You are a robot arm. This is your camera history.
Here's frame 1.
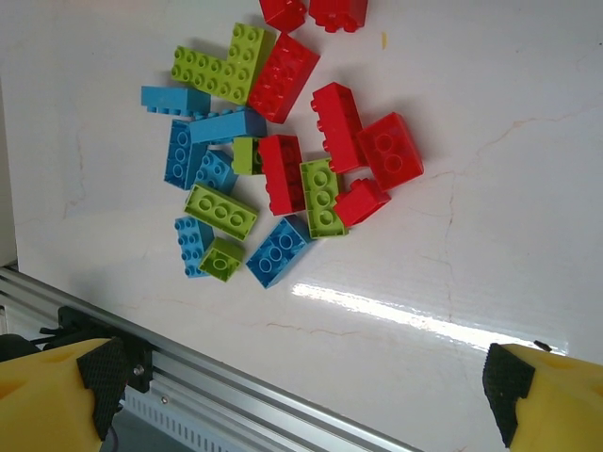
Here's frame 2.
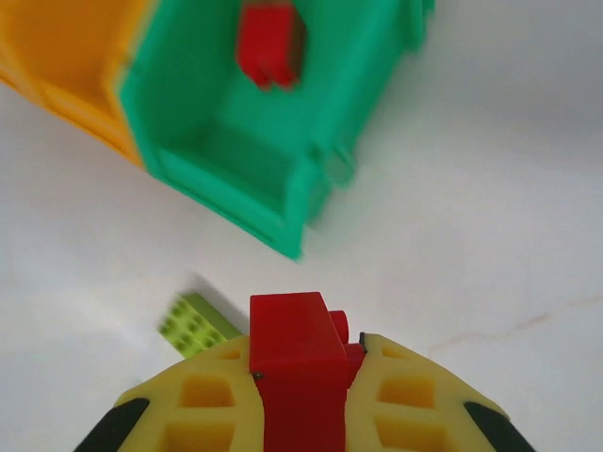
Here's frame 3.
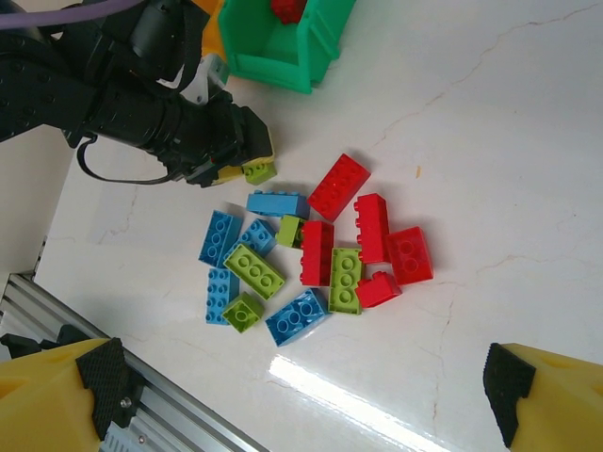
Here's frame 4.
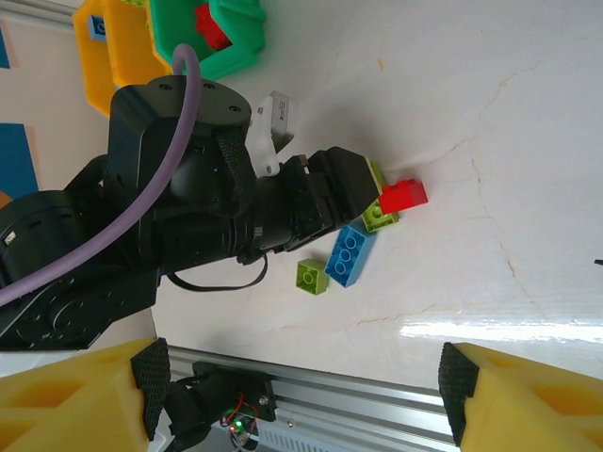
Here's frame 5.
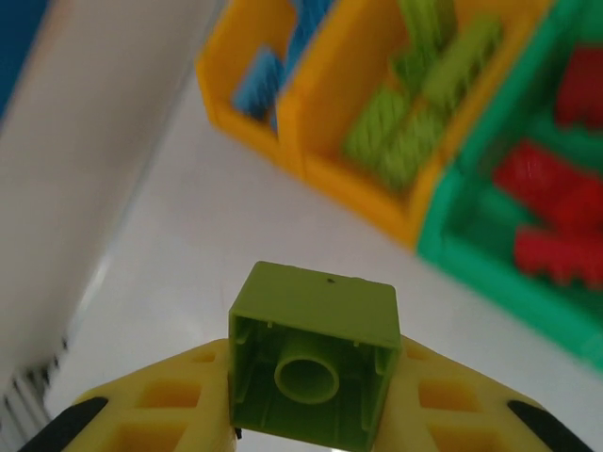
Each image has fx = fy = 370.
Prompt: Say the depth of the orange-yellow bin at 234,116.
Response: ~344 millimetres

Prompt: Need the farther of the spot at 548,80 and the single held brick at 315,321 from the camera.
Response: the spot at 548,80

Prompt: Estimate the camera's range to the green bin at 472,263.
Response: ~219 millimetres

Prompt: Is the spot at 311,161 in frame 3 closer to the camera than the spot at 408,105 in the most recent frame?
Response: nope

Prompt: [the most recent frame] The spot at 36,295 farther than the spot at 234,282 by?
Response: ~135 millimetres

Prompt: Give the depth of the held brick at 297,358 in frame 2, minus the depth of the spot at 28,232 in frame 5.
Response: -386 millimetres

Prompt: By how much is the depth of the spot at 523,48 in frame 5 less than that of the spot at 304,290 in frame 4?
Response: 229 millimetres

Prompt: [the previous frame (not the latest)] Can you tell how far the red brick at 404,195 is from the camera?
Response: ~320 millimetres

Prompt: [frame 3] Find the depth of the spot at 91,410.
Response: ~81 millimetres

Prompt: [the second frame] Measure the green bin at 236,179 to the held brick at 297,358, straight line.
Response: ~165 millimetres

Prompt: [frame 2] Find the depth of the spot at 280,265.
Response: ~247 millimetres

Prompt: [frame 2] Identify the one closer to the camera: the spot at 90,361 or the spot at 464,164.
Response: the spot at 464,164

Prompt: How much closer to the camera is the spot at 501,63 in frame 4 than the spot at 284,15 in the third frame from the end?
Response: 158 millimetres

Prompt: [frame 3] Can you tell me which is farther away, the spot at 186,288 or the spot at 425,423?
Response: the spot at 186,288

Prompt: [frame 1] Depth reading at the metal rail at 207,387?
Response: ~428 millimetres

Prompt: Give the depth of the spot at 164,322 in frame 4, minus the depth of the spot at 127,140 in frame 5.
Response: 215 millimetres

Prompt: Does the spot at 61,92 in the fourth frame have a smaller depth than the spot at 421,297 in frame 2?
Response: nope

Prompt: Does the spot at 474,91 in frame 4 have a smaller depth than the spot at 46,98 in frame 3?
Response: nope

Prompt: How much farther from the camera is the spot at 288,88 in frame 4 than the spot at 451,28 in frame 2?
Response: 206 millimetres

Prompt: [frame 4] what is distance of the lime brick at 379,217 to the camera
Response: ~362 millimetres

